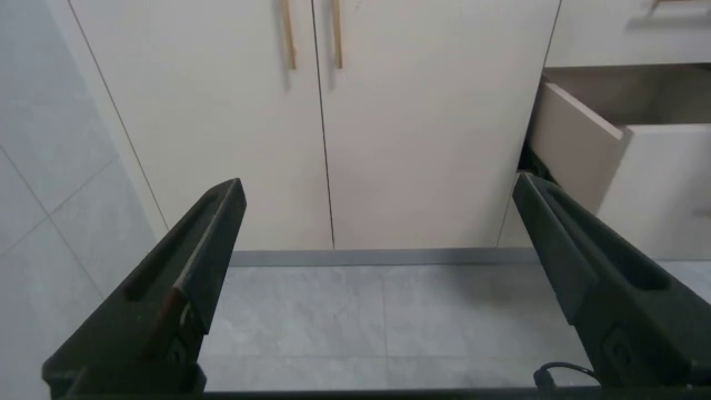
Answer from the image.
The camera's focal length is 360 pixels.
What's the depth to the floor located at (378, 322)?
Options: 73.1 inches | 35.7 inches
35.7 inches

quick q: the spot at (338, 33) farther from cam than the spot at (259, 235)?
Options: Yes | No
No

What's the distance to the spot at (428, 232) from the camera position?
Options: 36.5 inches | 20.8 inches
36.5 inches

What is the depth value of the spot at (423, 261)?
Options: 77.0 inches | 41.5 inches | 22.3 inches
41.5 inches

